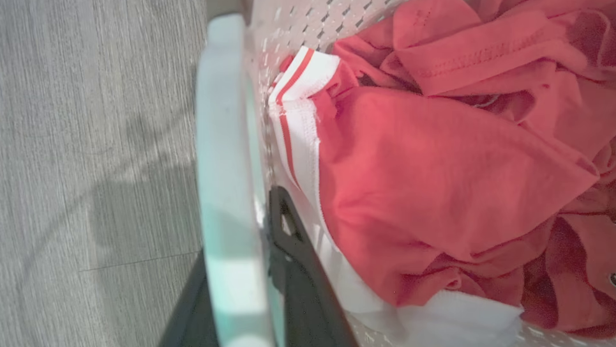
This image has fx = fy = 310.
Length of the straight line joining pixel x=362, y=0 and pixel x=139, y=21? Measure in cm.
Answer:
15
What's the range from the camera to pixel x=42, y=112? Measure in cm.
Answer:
19
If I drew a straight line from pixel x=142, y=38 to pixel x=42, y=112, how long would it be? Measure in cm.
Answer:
9
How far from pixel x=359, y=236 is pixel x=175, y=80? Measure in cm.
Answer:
16
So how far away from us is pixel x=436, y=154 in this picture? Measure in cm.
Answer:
17
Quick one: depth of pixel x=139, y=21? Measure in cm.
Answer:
20
